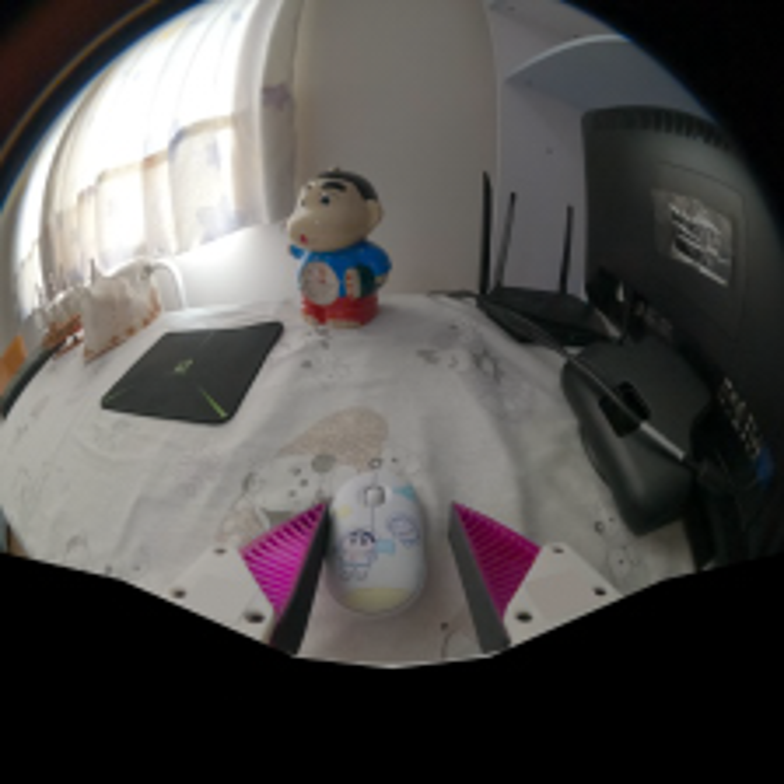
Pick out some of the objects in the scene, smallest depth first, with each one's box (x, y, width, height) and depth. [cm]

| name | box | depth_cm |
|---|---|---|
| white tablecloth | [0, 294, 693, 371] | 31.8 |
| black mouse pad | [102, 322, 182, 102] | 32.9 |
| cartoon boy figurine | [287, 168, 105, 158] | 37.6 |

